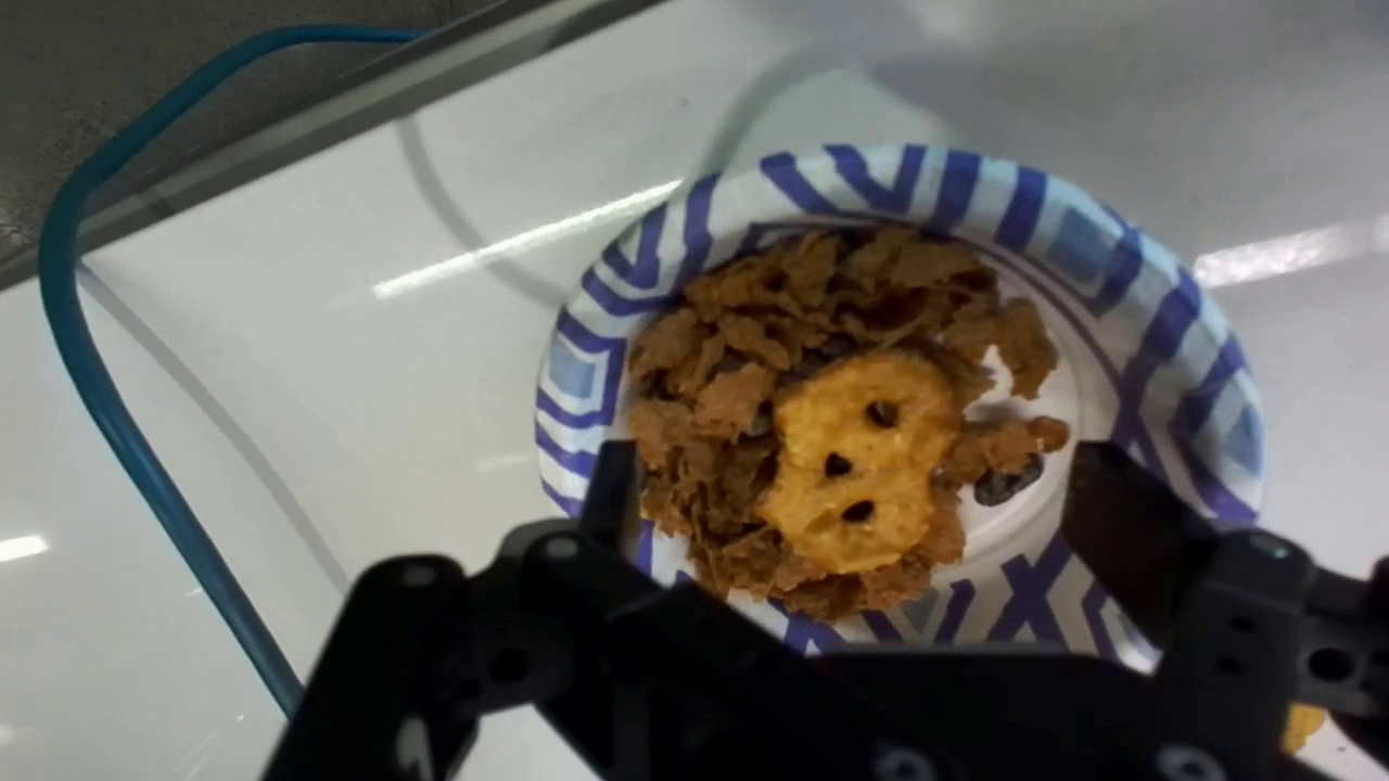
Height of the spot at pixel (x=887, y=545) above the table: 0.019 m
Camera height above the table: 0.177 m
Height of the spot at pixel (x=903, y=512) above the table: 0.016 m
